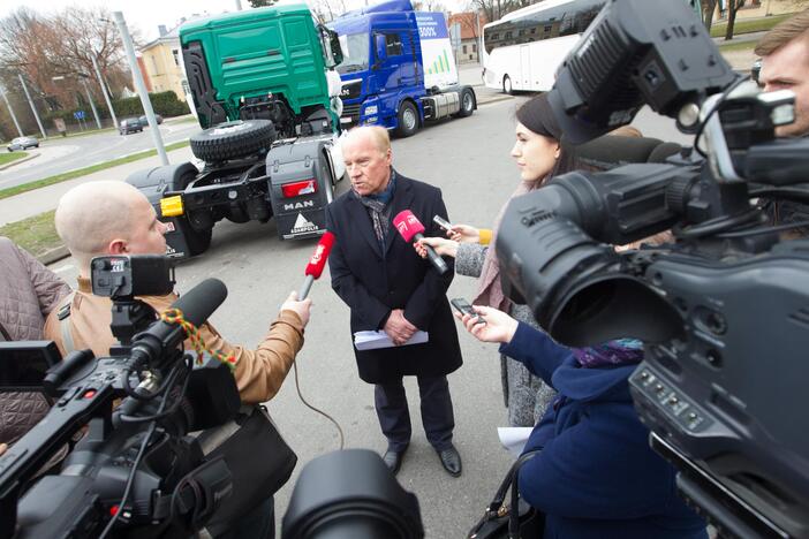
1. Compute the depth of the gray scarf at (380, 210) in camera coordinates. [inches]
It's roughly 85.9 in from the lens.
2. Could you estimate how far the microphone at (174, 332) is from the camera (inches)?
I'd say 42.4 in.
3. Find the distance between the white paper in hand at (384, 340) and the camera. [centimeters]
Estimated at 219.5 cm.
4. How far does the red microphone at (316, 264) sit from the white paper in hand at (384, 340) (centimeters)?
approx 44.6 cm
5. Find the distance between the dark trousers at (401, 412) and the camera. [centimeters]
It's roughly 237.4 cm from the lens.
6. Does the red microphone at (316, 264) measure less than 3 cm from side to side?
no
